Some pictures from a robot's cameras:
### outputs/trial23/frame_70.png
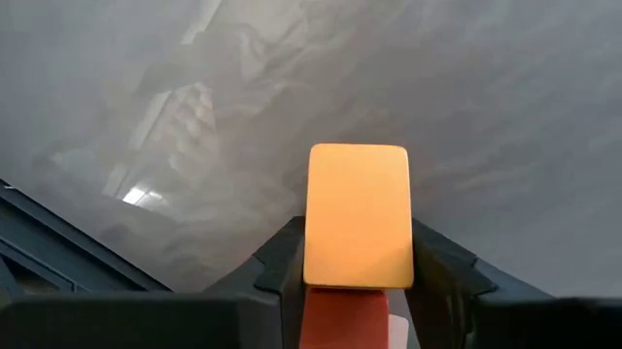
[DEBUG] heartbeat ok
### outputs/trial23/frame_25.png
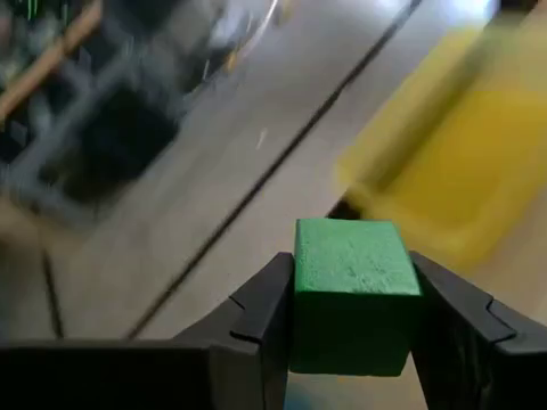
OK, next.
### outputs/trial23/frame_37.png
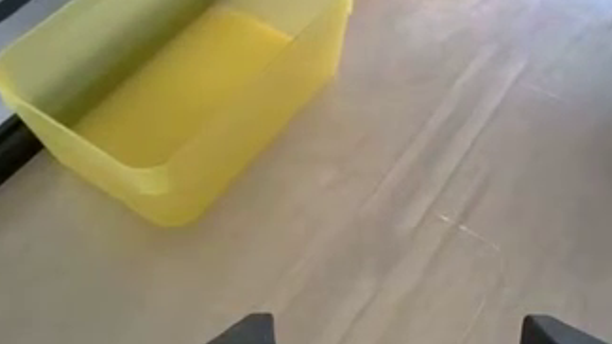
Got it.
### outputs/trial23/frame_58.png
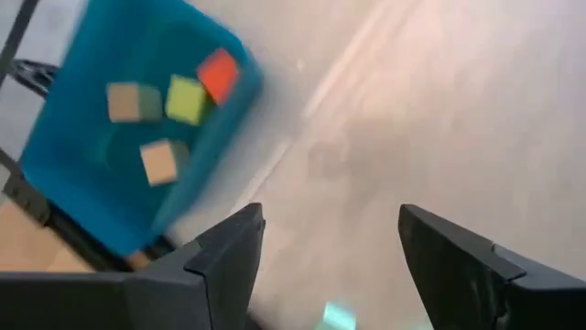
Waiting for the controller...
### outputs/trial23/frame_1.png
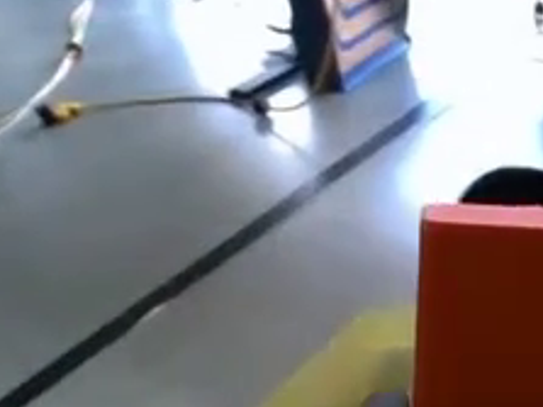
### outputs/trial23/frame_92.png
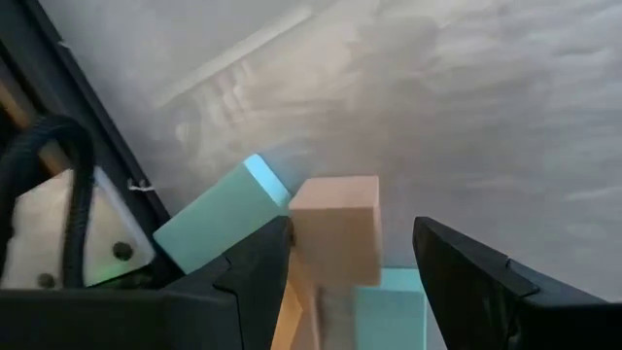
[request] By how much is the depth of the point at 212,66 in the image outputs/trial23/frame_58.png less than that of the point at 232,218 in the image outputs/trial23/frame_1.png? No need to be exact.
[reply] 79 inches
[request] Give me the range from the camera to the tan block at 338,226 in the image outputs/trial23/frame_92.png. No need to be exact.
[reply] 4 inches
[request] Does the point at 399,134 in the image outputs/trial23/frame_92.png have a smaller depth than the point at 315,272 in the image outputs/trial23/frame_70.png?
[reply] No
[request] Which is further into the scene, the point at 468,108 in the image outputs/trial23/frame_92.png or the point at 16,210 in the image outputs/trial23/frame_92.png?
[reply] The point at 16,210 in the image outputs/trial23/frame_92.png
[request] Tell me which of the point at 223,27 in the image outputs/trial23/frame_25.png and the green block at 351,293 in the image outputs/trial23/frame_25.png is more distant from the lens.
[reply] The point at 223,27 in the image outputs/trial23/frame_25.png
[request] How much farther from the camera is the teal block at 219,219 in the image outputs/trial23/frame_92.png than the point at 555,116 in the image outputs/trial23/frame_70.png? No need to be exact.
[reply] 2 inches
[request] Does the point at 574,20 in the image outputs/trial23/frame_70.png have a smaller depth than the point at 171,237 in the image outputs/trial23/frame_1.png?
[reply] Yes
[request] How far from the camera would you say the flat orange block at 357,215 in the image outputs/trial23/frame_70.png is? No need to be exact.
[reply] 3 inches
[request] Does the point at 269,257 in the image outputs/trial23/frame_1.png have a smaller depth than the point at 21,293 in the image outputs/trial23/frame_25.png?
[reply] Yes
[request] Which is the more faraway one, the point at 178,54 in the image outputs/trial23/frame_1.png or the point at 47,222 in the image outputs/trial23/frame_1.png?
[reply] The point at 178,54 in the image outputs/trial23/frame_1.png
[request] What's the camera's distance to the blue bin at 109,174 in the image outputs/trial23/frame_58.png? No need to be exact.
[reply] 11 inches
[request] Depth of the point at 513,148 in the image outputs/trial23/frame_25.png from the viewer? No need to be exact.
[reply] 11 inches
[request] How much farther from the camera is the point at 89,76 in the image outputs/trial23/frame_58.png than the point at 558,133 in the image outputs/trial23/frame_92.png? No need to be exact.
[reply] 5 inches
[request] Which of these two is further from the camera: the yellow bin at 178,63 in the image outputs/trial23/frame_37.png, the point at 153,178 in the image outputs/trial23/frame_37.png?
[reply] The yellow bin at 178,63 in the image outputs/trial23/frame_37.png
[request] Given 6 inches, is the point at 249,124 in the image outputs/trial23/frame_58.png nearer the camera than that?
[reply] No
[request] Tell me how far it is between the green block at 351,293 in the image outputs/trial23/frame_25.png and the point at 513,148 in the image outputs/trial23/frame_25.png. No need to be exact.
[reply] 11 inches
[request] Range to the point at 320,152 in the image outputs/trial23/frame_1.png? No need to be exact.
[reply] 97 inches
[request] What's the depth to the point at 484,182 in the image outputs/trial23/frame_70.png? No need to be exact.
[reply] 4 inches
